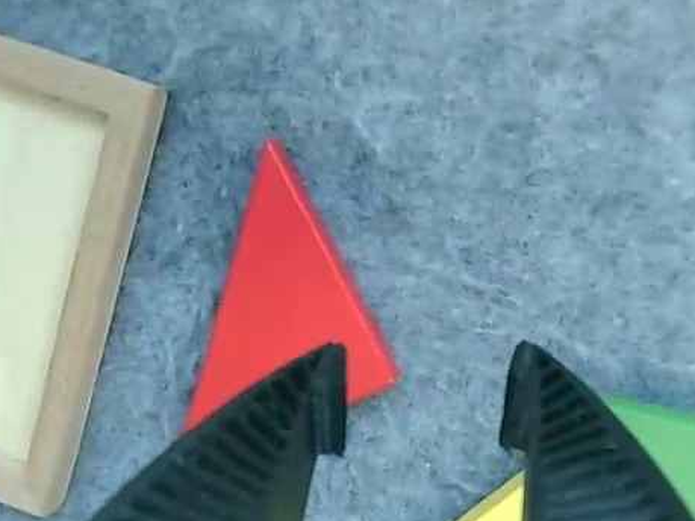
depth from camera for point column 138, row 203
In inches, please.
The camera is 7.1 inches from point column 138, row 203.
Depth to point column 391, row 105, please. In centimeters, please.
It's roughly 16.7 centimeters from the lens.
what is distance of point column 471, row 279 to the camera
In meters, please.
Close to 0.170 meters.
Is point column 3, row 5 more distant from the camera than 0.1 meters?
Yes.
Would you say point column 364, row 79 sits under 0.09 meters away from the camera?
No.
